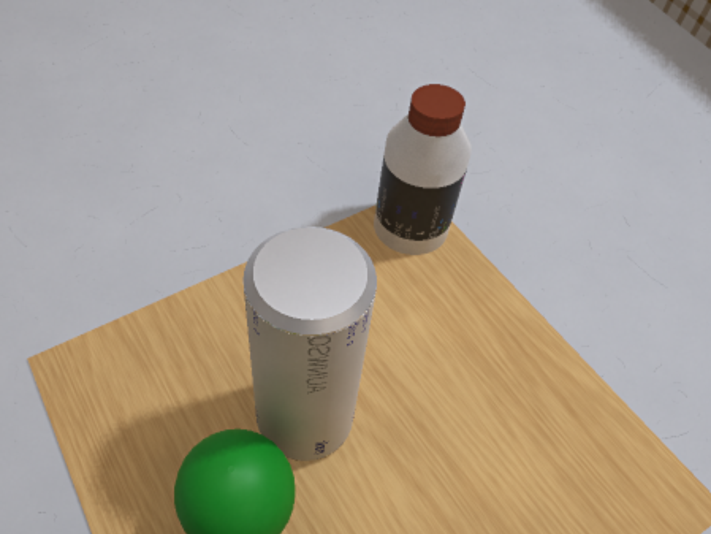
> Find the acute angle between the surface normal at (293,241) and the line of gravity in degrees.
0
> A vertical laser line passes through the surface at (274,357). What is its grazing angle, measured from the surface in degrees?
0
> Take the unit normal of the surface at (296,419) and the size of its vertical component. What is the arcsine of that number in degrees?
0
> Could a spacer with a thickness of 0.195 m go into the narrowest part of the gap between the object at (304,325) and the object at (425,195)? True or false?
False.
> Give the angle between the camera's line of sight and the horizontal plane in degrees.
52
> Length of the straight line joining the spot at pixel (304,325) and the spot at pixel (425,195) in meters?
0.174
